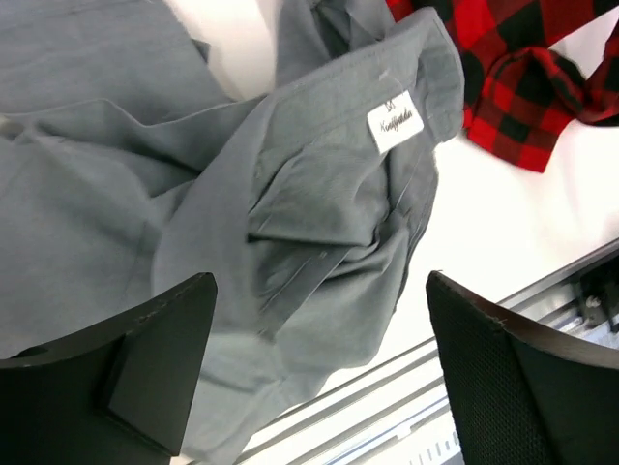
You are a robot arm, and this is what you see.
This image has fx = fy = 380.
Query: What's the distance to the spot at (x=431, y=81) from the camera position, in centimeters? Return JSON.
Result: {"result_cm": 23.9}
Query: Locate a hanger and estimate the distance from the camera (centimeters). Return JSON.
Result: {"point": null, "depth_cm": null}
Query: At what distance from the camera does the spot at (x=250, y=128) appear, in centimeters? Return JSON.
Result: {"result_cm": 17.8}
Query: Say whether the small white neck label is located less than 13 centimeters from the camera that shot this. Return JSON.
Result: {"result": false}
